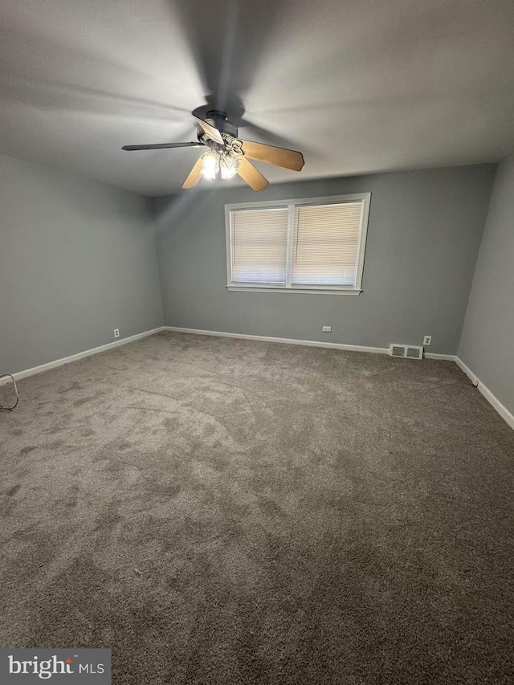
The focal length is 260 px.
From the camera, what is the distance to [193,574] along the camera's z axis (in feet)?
3.75

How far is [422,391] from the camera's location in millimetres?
2703

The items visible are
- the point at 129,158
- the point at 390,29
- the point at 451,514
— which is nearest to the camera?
the point at 390,29

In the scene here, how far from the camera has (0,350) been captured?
2.82 m

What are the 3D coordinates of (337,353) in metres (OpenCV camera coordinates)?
(1.18, 0.16, 3.79)

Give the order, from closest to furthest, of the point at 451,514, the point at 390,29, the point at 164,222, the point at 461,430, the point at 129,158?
the point at 390,29 < the point at 451,514 < the point at 461,430 < the point at 129,158 < the point at 164,222

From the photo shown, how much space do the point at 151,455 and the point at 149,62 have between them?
237cm

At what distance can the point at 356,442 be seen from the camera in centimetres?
198

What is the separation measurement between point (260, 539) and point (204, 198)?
4377 millimetres

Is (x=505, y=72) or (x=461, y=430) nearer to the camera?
(x=505, y=72)

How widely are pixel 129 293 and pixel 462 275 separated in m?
4.76

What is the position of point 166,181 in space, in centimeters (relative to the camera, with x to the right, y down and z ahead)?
(-122, -218, 350)

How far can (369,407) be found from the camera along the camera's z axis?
2432mm

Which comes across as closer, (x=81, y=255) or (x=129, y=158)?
(x=129, y=158)

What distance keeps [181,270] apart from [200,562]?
423 centimetres

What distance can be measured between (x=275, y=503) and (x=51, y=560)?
1.09 metres

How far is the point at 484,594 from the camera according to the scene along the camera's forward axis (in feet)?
3.50

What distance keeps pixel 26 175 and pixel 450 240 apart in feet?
16.2

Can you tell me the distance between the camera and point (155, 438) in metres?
2.03

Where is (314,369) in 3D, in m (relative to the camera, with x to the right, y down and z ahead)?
(0.73, 0.34, 3.27)

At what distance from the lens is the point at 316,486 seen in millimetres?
1600

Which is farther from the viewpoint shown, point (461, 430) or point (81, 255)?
point (81, 255)

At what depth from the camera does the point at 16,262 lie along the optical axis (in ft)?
9.33
